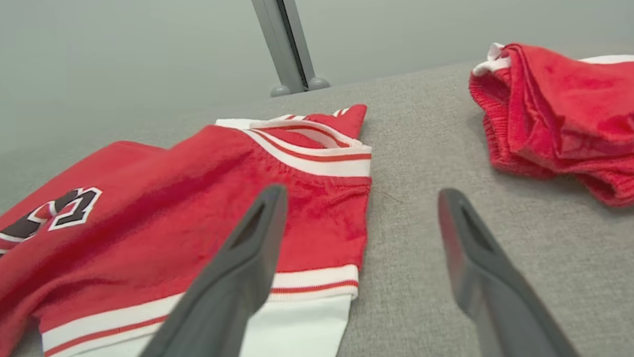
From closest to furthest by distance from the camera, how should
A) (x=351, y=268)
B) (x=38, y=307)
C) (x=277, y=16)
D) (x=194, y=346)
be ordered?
1. (x=194, y=346)
2. (x=351, y=268)
3. (x=38, y=307)
4. (x=277, y=16)

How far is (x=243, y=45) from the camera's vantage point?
2.143 feet

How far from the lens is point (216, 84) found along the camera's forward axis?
0.703m

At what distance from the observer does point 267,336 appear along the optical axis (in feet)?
0.597

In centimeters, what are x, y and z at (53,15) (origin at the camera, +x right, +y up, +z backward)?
(-42.0, 26.1, -65.6)

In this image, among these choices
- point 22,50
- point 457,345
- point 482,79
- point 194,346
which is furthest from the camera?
point 22,50

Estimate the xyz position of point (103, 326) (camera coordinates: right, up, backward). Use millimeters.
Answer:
(-104, -72, -199)

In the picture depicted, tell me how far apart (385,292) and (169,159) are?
139mm

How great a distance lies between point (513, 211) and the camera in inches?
7.94

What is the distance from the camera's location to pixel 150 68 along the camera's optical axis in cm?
69.7

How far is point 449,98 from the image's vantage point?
0.314 metres

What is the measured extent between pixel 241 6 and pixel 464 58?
374mm

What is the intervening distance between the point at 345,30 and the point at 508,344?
2.054 feet

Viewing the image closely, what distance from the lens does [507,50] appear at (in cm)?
23.9

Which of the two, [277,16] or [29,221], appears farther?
[277,16]

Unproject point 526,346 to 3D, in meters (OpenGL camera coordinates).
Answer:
(0.037, -0.030, -0.063)

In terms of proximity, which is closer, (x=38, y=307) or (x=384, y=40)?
(x=38, y=307)

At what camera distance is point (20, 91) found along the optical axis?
75.4cm

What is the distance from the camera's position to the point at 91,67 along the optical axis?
0.709 metres

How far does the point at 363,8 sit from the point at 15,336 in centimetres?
57.3

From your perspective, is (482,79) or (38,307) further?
(482,79)

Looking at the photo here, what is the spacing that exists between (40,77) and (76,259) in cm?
67.1

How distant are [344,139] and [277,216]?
14.0 centimetres
